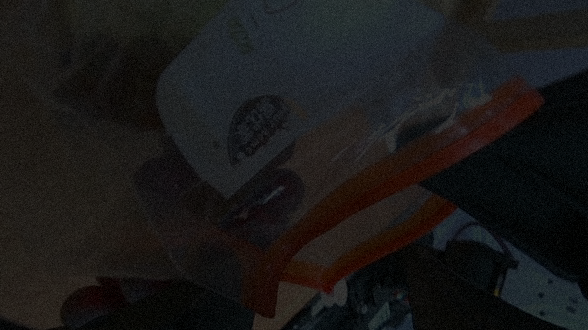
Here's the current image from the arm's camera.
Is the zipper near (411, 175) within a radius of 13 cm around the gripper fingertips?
Yep.
